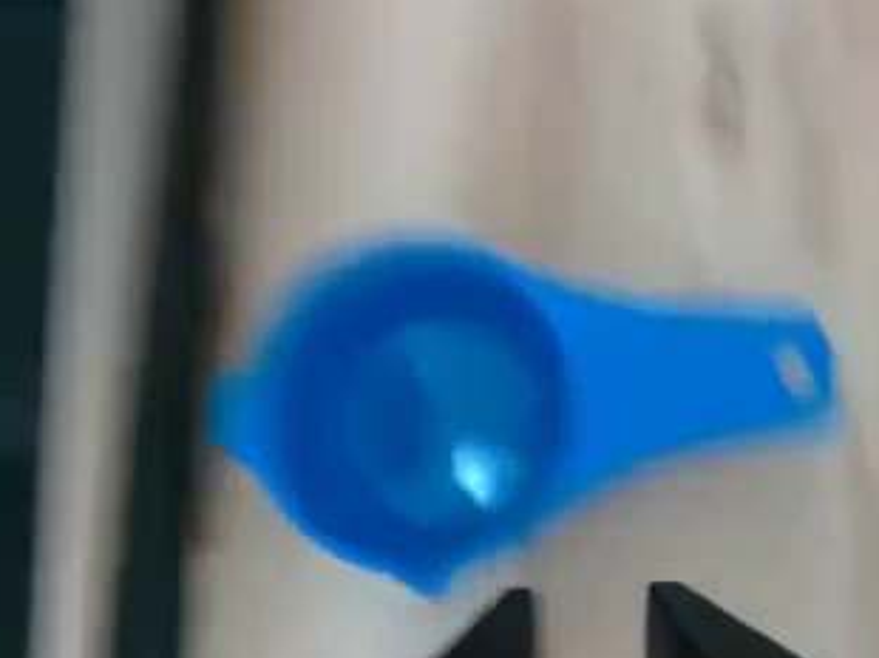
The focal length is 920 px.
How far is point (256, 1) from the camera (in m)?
0.276
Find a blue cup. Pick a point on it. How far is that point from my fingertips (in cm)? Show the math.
Where the fingertips would meet: pixel (589, 627), depth ~ 11.0 cm
Blue cup: pixel (412, 435), depth ~ 25.1 cm
Ahead = object depth - fingertip depth = 25.1 - 11.0 = 14.1 cm
Right of the fingertips ~ -3.5 cm
Down from the fingertips ~ -2.8 cm
Distance = sqrt(ahead**2 + right**2 + down**2) = sqrt(14.1**2 + (-3.5)**2 + (-2.8)**2) = 14.8 cm
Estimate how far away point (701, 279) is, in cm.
25.9
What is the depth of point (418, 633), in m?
0.260
